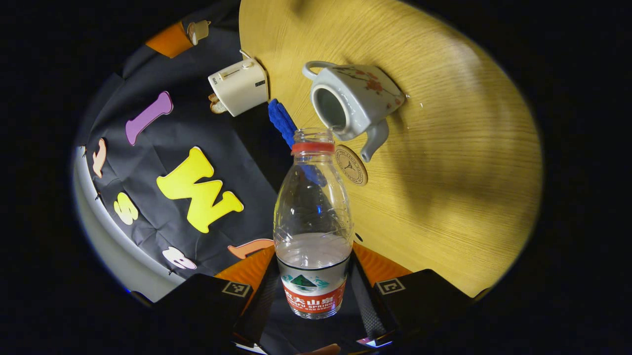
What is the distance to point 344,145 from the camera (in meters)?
0.27

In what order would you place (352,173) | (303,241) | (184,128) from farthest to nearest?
(184,128) → (352,173) → (303,241)

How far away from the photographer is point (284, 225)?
9.9 centimetres

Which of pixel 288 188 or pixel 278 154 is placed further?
pixel 278 154

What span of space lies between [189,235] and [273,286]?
30.95 inches

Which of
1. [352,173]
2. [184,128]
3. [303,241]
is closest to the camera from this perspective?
[303,241]

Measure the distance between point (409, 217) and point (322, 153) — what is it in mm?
205

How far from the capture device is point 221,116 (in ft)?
1.79

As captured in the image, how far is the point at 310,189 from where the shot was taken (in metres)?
0.10

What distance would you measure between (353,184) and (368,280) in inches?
10.85

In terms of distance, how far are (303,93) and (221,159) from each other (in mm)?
472

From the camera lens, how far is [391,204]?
9.69 inches

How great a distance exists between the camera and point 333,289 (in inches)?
3.78

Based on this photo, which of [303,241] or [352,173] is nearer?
[303,241]

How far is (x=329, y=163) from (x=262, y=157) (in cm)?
53.9

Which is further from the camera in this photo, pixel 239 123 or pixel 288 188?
pixel 239 123

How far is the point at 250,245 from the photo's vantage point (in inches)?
25.98

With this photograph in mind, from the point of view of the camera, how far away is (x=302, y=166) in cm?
10.1

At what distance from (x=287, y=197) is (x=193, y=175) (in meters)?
0.65

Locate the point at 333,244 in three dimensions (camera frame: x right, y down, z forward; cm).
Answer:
(1.2, 4.8, 9.7)

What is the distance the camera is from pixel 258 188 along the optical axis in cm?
60.6

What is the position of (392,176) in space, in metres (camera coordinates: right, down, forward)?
(0.108, -0.008, 0.201)

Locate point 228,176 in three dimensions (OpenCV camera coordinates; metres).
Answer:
(-0.345, -0.021, 0.568)
